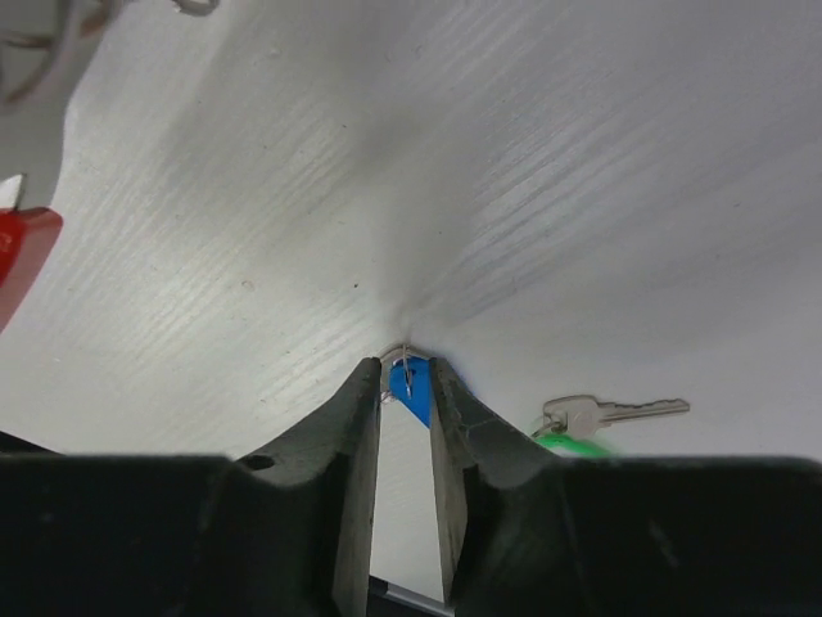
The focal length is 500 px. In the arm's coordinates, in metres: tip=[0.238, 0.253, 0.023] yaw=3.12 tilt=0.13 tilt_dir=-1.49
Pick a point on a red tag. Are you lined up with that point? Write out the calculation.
Red tag: at (30, 232)
Going straight down, the gripper lands at: (405, 336)
Offset right in the image: about -0.060 m
Offset up in the image: about 0.068 m
Image right, in the arm's axes = (cos(yaw), sin(yaw)) = (cos(3.12), sin(3.12)) = (-1.000, 0.022)
Image up, in the arm's axes = (-sin(yaw), cos(yaw)) = (-0.022, -1.000)
Move = offset right * image right + offset up * image up = -0.060 * (-1.000, 0.022) + 0.068 * (-0.022, -1.000) = (0.059, -0.069) m
Goal = tip + move = (0.238, 0.253) + (0.059, -0.069) = (0.297, 0.184) m
Distance to move = sqrt(0.059^2 + (-0.069)^2) = 0.091 m
Lined up (within 0.02 m)? 0.091 >= 0.02, so no
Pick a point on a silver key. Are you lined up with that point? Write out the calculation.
Silver key: at (574, 417)
Going straight down, the gripper lands at: (405, 336)
Offset right in the image: about 0.063 m
Offset up in the image: about -0.042 m
Image right, in the arm's axes = (cos(yaw), sin(yaw)) = (cos(3.12), sin(3.12)) = (-1.000, 0.022)
Image up, in the arm's axes = (-sin(yaw), cos(yaw)) = (-0.022, -1.000)
Move = offset right * image right + offset up * image up = 0.063 * (-1.000, 0.022) + (-0.042) * (-0.022, -1.000) = (-0.062, 0.043) m
Goal = tip + move = (0.238, 0.253) + (-0.062, 0.043) = (0.176, 0.296) m
Distance to move = sqrt((-0.062)^2 + 0.043^2) = 0.075 m
Lined up (within 0.02 m)? 0.075 >= 0.02, so no
